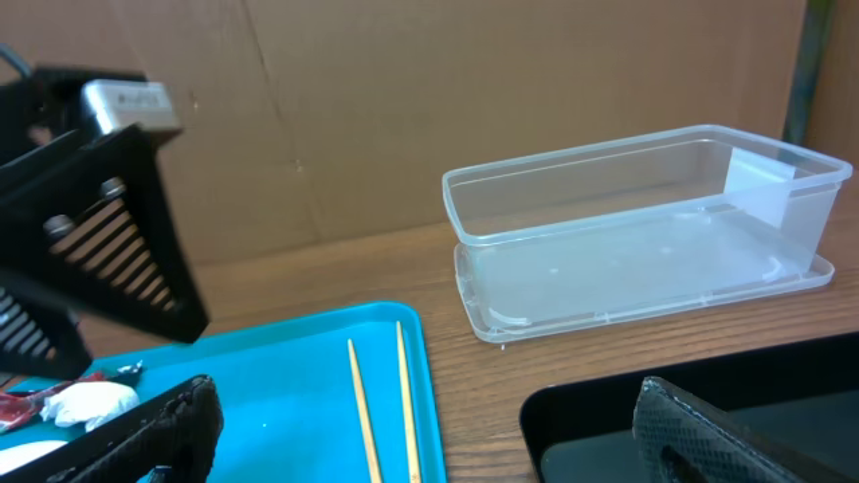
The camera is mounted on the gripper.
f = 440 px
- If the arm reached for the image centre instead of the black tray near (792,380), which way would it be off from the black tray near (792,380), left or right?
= left
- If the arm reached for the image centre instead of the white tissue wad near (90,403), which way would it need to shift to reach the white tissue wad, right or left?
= left
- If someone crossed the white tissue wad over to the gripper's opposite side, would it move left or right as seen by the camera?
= right
